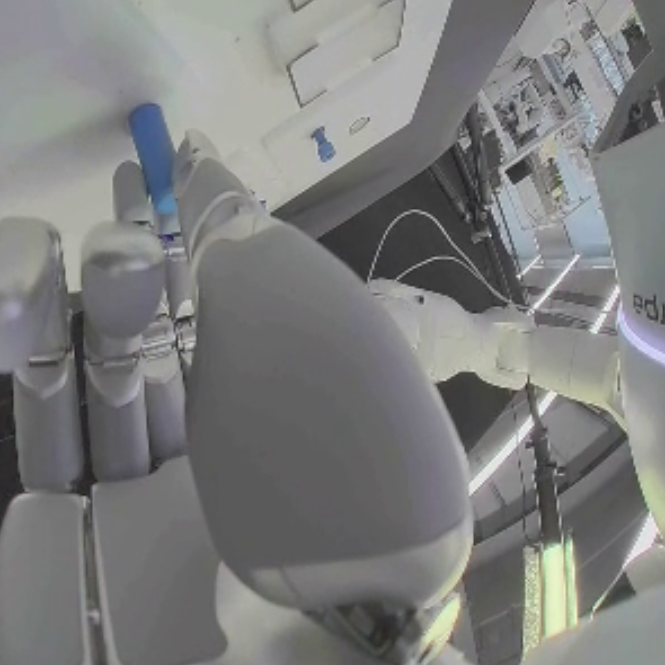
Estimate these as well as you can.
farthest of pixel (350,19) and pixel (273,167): pixel (273,167)
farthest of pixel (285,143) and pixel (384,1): pixel (285,143)
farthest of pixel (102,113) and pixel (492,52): pixel (492,52)
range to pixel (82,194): 0.127 meters
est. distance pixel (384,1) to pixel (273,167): 0.153 meters
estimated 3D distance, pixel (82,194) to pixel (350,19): 0.168 meters
